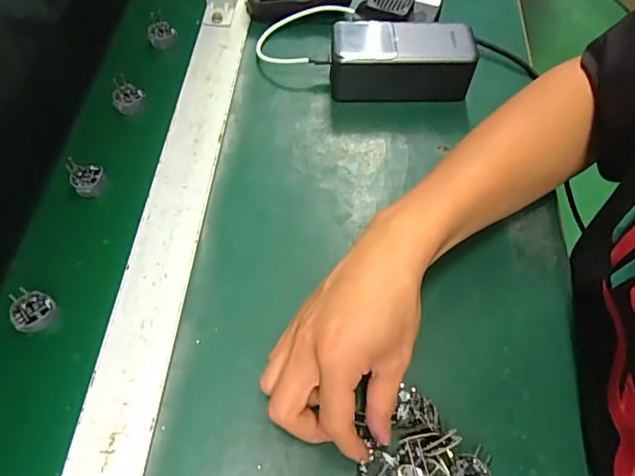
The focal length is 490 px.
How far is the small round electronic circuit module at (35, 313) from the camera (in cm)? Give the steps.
Opposite edges: (8, 310), (57, 310)
True span ~ 3.6 cm
Span in pixels = 57 - 8 = 49 px
Distance = focal length * true span / span in pixels = 490 * 3.6 / 49 = 36.0 cm
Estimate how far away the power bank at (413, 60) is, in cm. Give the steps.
Opposite edges: (330, 60), (477, 60)
True span ~ 13.8 cm
Span in pixels = 477 - 330 = 147 px
Distance = focal length * true span / span in pixels = 490 * 13.8 / 147 = 46.0 cm
